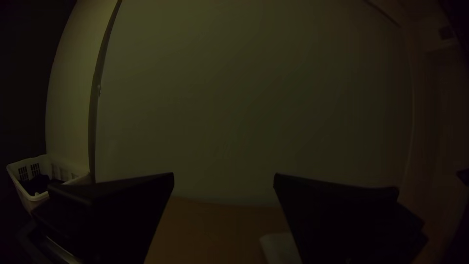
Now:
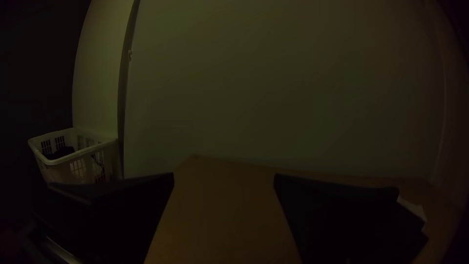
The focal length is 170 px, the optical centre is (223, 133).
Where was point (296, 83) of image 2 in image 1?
[253, 129]
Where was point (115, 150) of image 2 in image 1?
[87, 183]
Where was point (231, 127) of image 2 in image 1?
[192, 169]
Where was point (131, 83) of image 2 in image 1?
[100, 121]
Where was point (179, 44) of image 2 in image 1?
[144, 87]
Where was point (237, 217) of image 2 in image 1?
[197, 257]
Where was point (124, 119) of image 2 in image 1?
[95, 154]
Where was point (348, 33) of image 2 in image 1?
[310, 75]
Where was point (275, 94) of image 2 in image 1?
[233, 139]
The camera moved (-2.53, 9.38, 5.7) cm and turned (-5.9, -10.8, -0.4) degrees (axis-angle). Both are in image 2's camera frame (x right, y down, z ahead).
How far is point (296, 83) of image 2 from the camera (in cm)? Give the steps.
In image 1: (253, 129)
Lens distortion: too large to triangulate
Depth by eye ~ 51.5 cm
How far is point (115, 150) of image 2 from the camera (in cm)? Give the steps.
In image 1: (87, 183)
Lens distortion: too large to triangulate
Depth by eye ~ 71.6 cm
